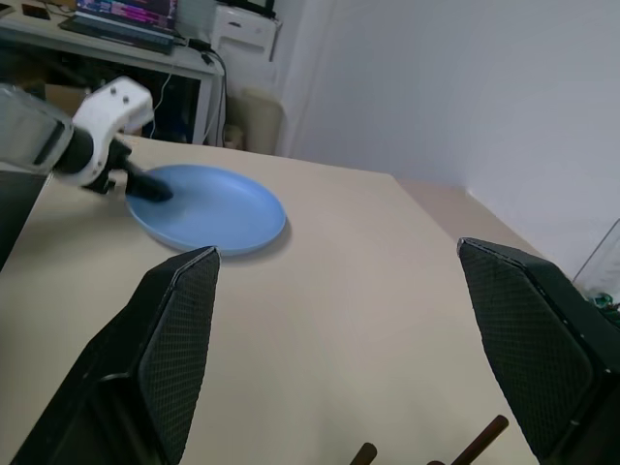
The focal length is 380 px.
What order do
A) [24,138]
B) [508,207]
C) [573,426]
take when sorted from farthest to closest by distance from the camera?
[508,207] > [24,138] > [573,426]

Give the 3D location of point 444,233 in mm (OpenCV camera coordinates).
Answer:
(244, 2, 670)

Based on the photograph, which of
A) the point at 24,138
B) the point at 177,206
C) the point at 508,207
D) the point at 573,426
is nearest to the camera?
the point at 573,426

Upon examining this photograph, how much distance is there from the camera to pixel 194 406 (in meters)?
0.080

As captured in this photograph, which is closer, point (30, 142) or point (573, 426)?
point (573, 426)

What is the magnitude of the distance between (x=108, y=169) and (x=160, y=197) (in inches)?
2.90

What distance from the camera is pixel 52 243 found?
379 millimetres

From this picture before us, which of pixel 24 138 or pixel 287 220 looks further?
pixel 287 220

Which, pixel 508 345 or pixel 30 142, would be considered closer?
pixel 508 345

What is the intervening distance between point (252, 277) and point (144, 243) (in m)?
0.123

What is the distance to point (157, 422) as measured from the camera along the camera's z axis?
62 millimetres

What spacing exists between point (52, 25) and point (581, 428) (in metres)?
1.613

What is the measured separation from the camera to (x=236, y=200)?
545mm

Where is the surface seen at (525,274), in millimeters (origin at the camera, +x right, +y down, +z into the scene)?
(43, 8, 73)

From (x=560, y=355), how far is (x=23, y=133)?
391 mm

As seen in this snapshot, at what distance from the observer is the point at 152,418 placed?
0.061 meters

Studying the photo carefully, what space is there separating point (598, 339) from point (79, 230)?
1.480 feet

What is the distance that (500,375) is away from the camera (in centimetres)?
8.3

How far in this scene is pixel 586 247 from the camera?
0.644m

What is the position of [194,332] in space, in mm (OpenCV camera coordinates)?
(-24, 21, 81)

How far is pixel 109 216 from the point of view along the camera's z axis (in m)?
0.441

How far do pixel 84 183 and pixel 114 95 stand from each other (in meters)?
0.098

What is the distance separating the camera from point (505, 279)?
3.13 inches
